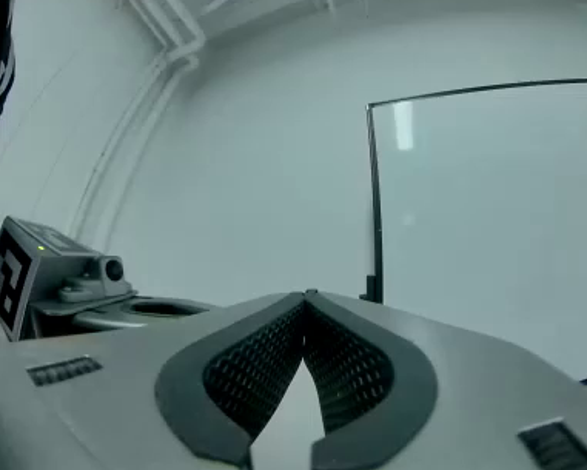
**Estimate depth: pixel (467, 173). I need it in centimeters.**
Roughly 49.4 centimeters.

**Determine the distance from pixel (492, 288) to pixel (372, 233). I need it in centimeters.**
Roughly 49.3 centimeters.

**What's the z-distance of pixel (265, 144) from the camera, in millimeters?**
Roughly 1228 millimeters.

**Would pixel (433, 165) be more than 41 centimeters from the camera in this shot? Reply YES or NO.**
YES.

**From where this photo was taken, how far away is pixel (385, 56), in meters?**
Roughly 1.061 meters.

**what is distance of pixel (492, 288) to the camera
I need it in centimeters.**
Roughly 42.8 centimeters.

